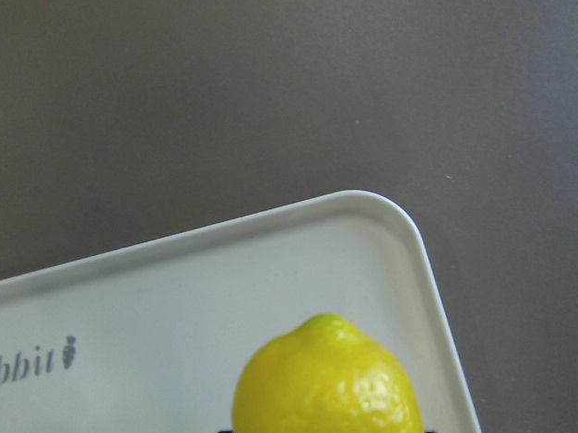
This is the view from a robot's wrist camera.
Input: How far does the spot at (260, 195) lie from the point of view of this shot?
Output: 23.3 cm
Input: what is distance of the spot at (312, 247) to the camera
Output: 22.6 cm
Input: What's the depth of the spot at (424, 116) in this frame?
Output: 23.0 cm
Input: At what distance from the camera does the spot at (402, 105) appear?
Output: 23.2 cm
